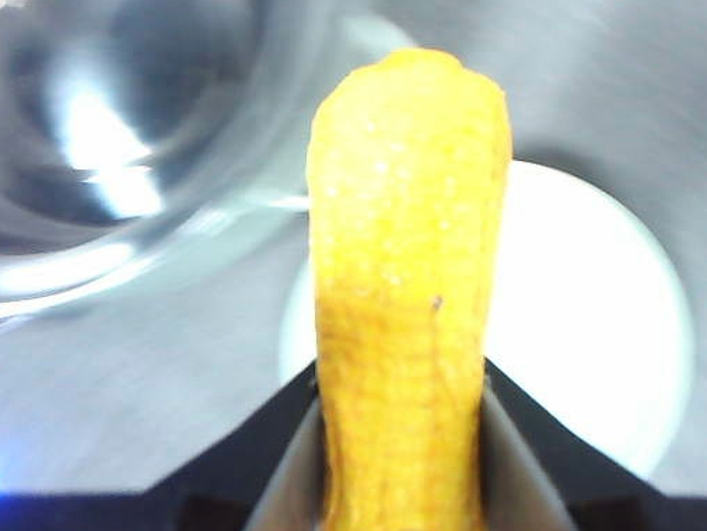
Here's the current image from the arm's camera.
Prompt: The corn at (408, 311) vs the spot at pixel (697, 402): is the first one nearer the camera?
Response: yep

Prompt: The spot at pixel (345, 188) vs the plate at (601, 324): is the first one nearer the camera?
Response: yep

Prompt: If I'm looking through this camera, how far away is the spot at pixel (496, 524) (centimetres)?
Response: 10.5cm

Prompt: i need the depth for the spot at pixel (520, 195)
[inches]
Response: 12.6in

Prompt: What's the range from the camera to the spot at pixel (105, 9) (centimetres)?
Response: 32.4cm

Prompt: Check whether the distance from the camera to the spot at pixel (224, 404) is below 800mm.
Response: yep

